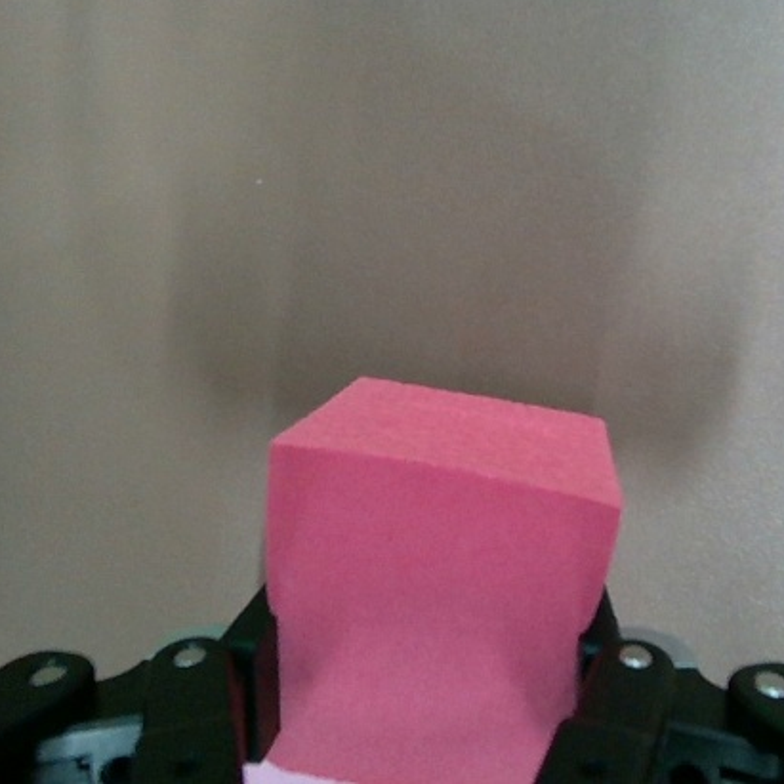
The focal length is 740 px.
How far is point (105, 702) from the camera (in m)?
0.110
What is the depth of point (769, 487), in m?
0.176
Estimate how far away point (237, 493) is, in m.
0.209
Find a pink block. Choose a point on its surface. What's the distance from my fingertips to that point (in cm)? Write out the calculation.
Where the fingertips would meet: pixel (440, 613), depth ~ 16.4 cm
Pink block: pixel (445, 521), depth ~ 11.9 cm
Ahead = object depth - fingertip depth = 11.9 - 16.4 = -4.5 cm
Right of the fingertips ~ 0.4 cm
Down from the fingertips ~ -3.2 cm
Total distance = sqrt(ahead**2 + right**2 + down**2) = sqrt((-4.5)**2 + 0.4**2 + (-3.2)**2) = 5.5 cm
